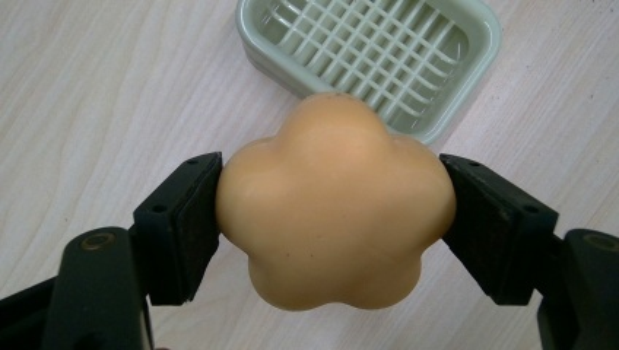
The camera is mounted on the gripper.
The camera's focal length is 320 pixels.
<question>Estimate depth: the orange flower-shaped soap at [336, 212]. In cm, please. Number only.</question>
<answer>6.9</answer>
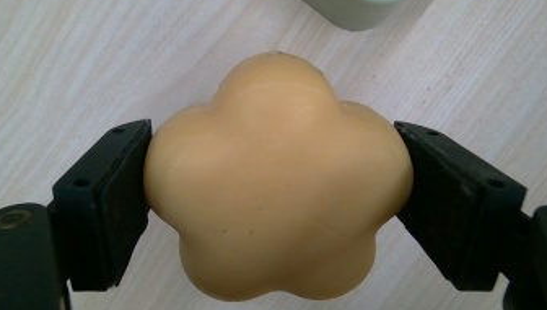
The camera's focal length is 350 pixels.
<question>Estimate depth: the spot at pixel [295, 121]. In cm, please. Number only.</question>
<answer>7.0</answer>
